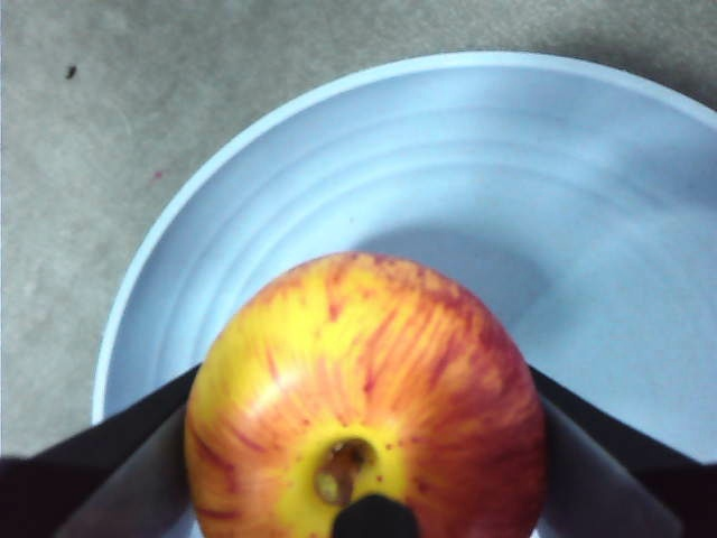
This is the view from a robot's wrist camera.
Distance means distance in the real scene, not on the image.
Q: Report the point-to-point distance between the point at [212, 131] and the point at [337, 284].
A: ~87 millimeters
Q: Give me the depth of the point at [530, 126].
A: ~126 millimeters
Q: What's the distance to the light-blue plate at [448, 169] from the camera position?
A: ~139 millimeters
